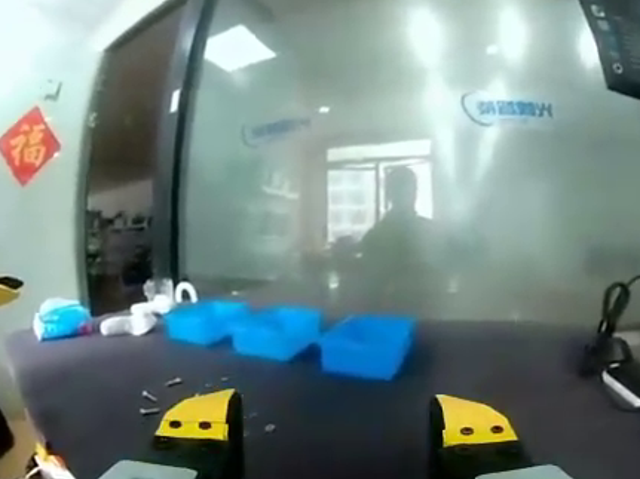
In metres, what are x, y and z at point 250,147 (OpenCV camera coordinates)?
(-0.217, -0.283, 0.928)

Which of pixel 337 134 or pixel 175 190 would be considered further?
pixel 175 190

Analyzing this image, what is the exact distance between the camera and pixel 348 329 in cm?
53.7

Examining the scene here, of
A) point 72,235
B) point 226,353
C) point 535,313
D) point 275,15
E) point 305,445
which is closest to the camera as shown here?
point 305,445

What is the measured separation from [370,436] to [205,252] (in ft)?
2.850

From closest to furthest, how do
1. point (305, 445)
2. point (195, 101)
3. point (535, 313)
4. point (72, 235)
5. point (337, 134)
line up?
point (305, 445) → point (535, 313) → point (337, 134) → point (195, 101) → point (72, 235)

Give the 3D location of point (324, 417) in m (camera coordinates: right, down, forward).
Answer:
(0.002, 0.199, 0.313)

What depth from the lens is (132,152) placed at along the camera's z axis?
1.275m

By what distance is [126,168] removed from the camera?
1.296 m

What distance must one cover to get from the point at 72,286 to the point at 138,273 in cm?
54.0

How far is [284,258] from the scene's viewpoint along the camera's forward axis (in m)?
0.883

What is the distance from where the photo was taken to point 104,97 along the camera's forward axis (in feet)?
4.661

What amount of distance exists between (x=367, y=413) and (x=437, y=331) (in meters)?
0.360

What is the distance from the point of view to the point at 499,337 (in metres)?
0.540

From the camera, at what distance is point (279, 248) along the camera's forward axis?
0.889 metres

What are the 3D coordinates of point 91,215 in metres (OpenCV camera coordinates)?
(-1.317, -0.148, 1.461)

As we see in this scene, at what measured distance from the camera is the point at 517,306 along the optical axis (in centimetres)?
63.3

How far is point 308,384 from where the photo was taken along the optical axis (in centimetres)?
40.0

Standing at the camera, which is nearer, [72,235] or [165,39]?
[165,39]

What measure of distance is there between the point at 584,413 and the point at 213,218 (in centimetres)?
104.1

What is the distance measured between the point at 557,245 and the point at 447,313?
1.059 feet

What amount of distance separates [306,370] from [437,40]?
0.852 metres
